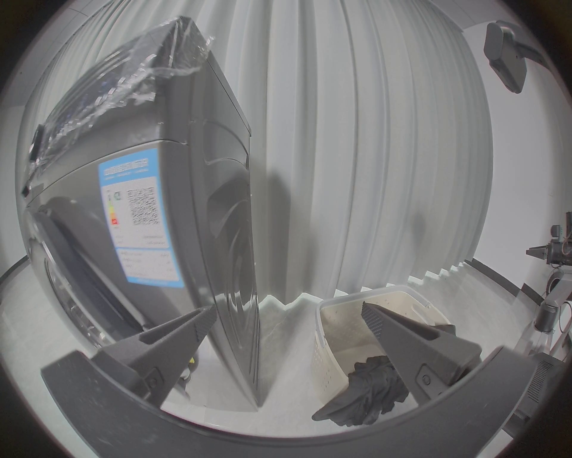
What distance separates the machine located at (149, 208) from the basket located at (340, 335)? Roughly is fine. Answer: Around 65cm.
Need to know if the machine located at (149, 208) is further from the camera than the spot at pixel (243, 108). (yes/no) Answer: No.
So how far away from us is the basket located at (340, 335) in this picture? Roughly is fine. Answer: Around 50cm.
